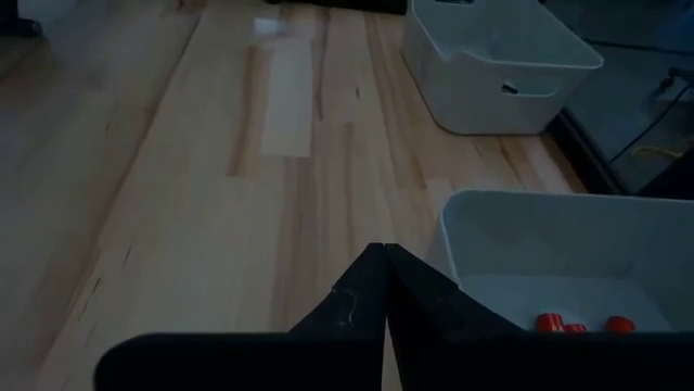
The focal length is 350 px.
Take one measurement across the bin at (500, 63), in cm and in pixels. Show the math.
True size ≈ 17.8 cm
Edge pixels: (409, 67), (599, 67)
Size in the image = 599 − 409 = 190 px
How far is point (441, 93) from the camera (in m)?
0.329
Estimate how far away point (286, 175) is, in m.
0.278
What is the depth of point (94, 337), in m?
0.184
